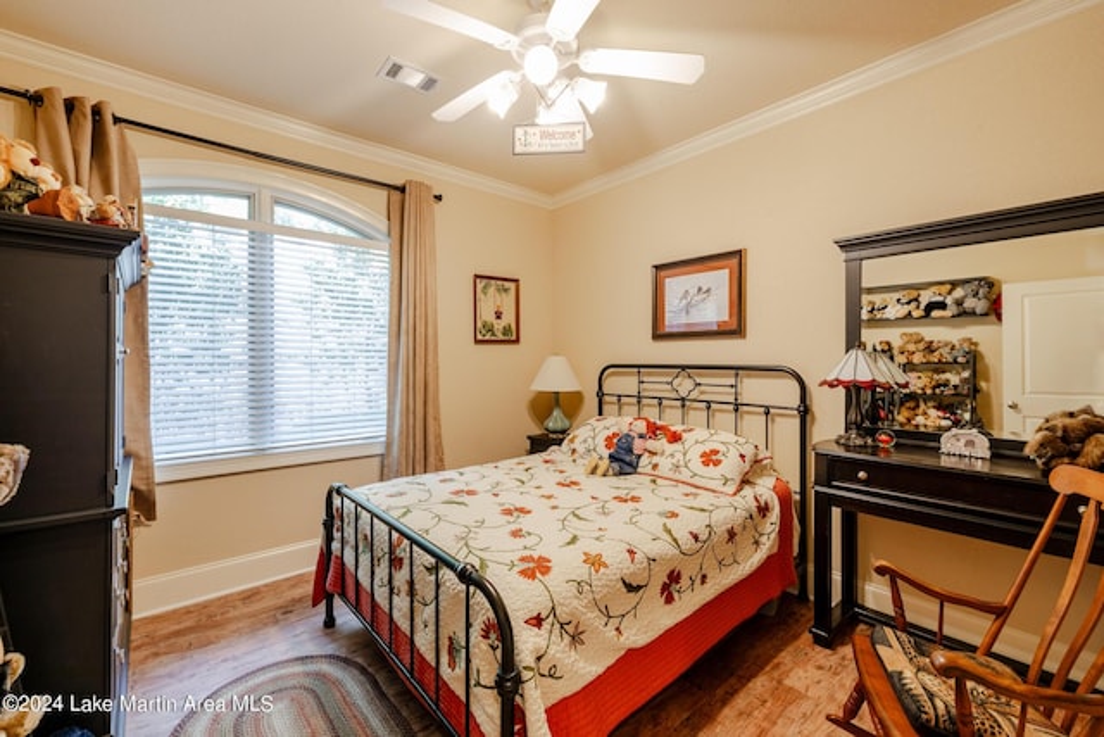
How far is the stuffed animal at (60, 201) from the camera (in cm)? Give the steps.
Endpoints: (28, 202), (91, 213)
Actual span ≈ 16.2 cm
Span in pixels = sqrt((91 - 28)^2 + (213 - 202)^2) = 64 px
Focal length ≈ 480 px
Distance = focal length * actual span / span in pixels = 480 * 16.2 / 64 = 121.5 cm
